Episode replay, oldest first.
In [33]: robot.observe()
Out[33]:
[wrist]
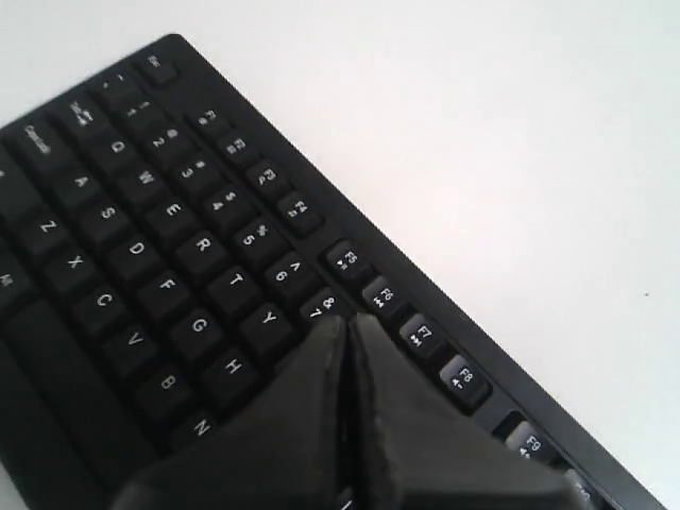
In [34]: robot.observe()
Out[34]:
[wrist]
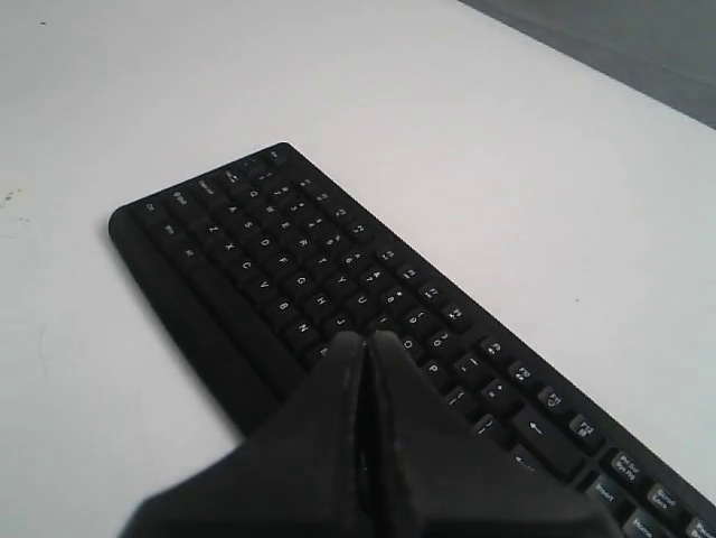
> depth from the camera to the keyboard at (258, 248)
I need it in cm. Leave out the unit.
33.3
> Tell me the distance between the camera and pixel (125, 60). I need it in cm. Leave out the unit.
50.2
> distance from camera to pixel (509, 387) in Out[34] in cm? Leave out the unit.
28.9
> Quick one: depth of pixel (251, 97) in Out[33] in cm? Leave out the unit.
24.9
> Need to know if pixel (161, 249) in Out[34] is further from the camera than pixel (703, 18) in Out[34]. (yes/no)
No.
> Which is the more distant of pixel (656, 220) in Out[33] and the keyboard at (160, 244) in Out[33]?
pixel (656, 220) in Out[33]
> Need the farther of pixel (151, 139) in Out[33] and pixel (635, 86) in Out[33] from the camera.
pixel (635, 86) in Out[33]
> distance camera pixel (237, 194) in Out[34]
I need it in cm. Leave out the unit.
36.6
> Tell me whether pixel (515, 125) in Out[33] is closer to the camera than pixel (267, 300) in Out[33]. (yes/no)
No.
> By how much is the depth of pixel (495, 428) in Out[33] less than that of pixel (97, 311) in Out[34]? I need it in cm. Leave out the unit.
14.4
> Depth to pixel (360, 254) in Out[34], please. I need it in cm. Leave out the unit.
33.6
